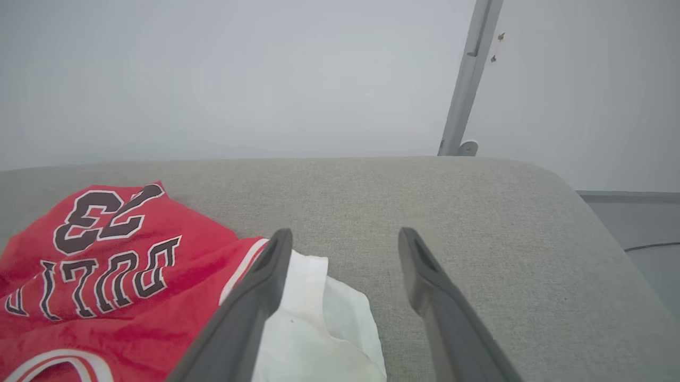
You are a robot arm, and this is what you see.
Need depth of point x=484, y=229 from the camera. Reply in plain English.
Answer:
Approximately 30.5 centimeters.
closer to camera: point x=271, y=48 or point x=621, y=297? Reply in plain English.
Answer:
The nearer one is point x=621, y=297.
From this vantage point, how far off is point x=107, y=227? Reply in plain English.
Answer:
I'd estimate 24.6 centimeters.
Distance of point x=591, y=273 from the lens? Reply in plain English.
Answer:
It's roughly 26.5 centimeters from the lens.
